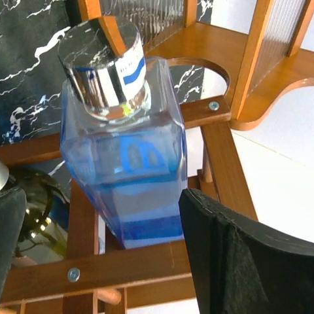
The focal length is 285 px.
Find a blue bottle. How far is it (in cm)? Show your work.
Location: (127, 177)
Opposite edges: (60, 135), (185, 131)
Apparent span = sqrt((185 - 60)^2 + (135 - 131)^2) = 125 px
Physical span ≈ 6.1 cm
Distance from the camera = focal length * physical span / apparent span = 285 * 6.1 / 125 = 13.9 cm
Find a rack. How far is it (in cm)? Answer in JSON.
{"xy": [222, 157], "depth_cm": 20.2}
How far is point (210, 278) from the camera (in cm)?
10.3
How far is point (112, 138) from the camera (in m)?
0.13
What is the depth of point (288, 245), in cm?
6.9
